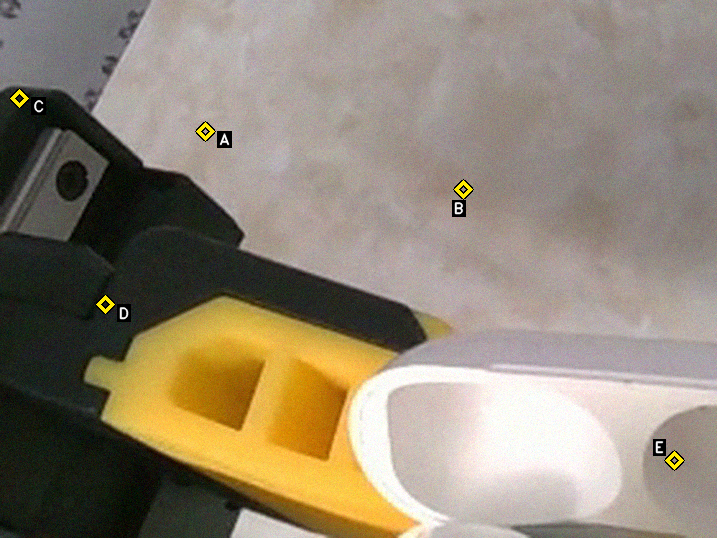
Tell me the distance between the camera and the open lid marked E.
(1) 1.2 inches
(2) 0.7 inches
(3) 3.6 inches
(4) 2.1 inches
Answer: 3
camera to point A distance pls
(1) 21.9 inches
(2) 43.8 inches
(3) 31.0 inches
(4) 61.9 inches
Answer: 1
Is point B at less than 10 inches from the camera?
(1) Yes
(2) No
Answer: 2
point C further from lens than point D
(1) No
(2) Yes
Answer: 2
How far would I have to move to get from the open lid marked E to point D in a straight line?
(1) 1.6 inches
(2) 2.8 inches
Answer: 2
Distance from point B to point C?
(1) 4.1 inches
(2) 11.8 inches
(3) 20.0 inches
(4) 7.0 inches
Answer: 2
